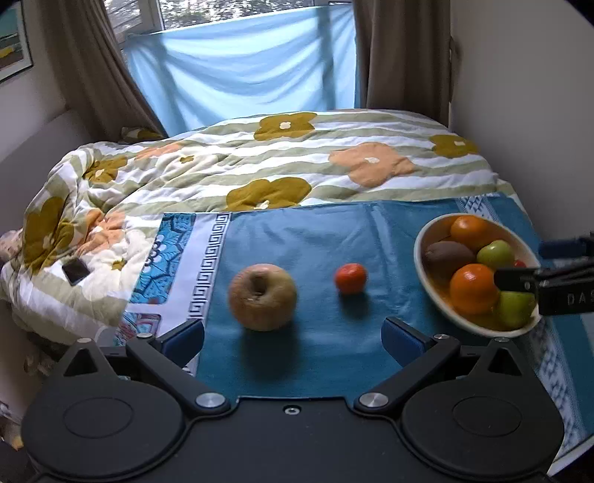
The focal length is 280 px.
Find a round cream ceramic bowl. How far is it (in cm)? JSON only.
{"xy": [436, 230], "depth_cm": 34.8}
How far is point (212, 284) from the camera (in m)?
0.360
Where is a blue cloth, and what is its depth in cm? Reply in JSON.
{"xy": [205, 74], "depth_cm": 128.1}
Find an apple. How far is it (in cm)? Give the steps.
Pixel: (263, 292)
Edge pixels: (228, 297), (296, 297)
Span in pixels = 296 − 228 = 68 px
True span ≈ 7.0 cm
Depth = focal length × true span ÷ span in pixels = 280 × 7.0 ÷ 68 = 28.8 cm
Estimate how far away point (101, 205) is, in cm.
89.2
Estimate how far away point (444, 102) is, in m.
1.174
